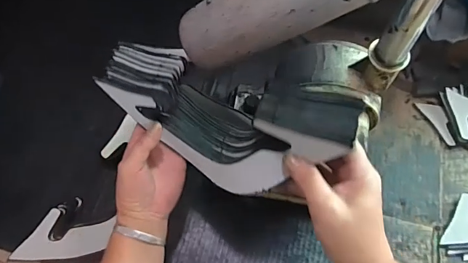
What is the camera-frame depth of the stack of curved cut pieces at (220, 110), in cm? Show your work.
Edge pixels: (112, 101), (379, 99)
Actual size across the view ≈ 27.4 cm
Size in pixels = √((379 − 112)² + (101 − 99)²) = 267 px
Focal length ≈ 390 px
Distance = focal length × actual size ÷ size in pixels = 390 × 27.4 ÷ 267 = 40.0 cm
